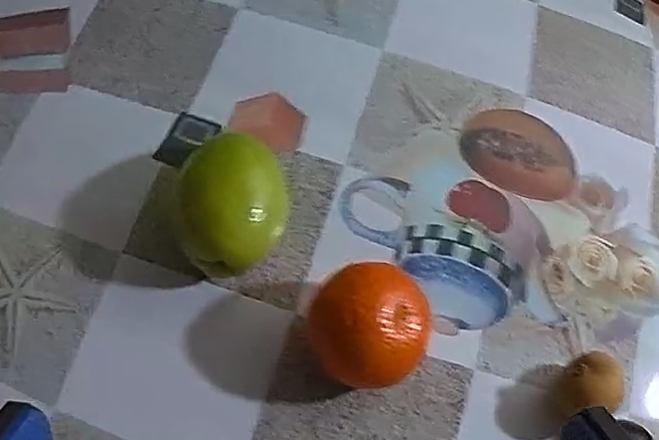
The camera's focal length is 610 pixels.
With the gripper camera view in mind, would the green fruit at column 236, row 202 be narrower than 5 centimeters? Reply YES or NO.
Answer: YES.
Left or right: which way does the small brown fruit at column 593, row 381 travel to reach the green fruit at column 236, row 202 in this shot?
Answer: Left.
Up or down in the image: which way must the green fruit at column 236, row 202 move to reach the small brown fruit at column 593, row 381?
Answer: Down.
